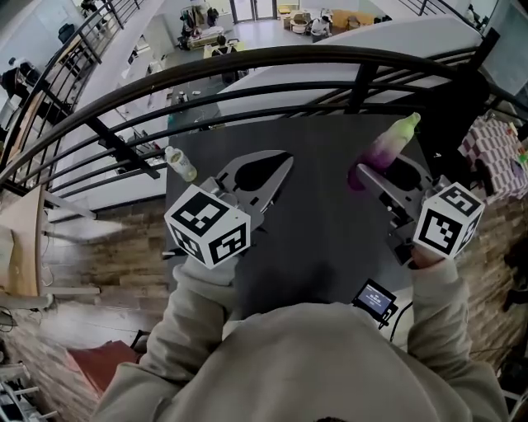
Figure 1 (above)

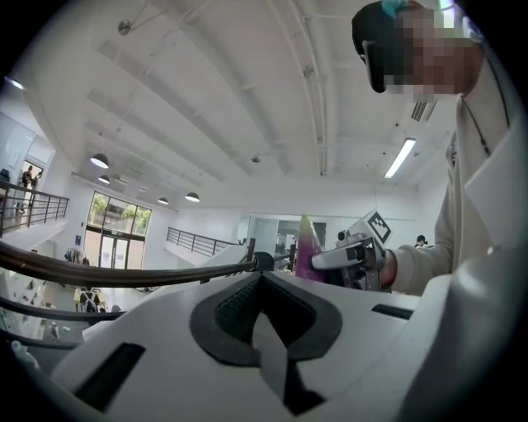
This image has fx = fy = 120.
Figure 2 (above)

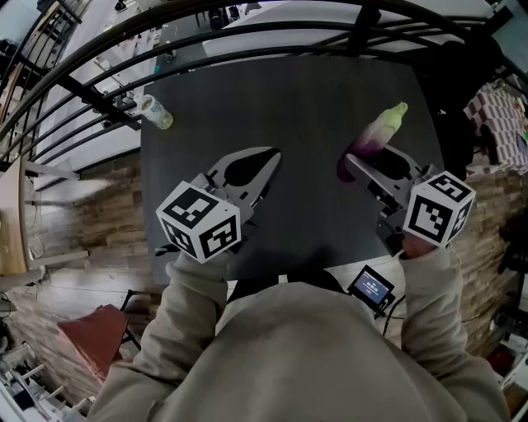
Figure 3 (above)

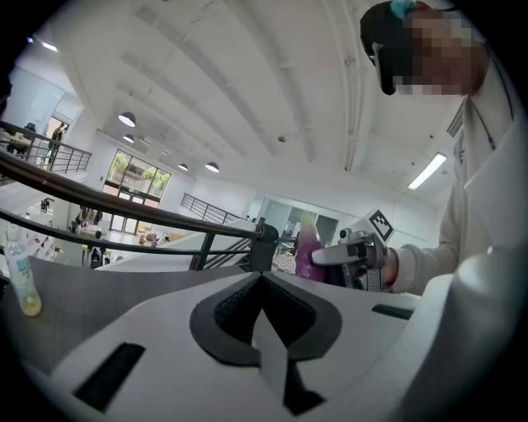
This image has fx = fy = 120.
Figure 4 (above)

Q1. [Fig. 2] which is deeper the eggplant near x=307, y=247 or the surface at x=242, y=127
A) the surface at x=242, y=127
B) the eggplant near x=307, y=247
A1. A)

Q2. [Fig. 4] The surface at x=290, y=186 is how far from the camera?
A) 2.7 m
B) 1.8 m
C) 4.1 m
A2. C)

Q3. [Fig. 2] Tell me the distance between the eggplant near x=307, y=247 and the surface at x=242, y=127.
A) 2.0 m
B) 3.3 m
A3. B)

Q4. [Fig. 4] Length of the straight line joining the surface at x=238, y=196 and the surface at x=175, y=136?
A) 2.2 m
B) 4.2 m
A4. B)

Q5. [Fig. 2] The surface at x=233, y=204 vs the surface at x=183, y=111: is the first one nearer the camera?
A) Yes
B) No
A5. B)

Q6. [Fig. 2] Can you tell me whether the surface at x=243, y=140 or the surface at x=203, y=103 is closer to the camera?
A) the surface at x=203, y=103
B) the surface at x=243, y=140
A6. A)

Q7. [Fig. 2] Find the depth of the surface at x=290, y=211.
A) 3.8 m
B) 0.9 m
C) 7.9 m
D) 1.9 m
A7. A)

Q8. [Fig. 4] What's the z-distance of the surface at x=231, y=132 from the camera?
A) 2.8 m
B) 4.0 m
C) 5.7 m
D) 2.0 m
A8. B)

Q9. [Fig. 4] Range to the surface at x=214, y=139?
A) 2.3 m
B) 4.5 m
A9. B)

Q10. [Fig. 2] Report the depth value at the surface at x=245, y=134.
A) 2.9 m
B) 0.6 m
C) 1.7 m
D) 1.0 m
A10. A)

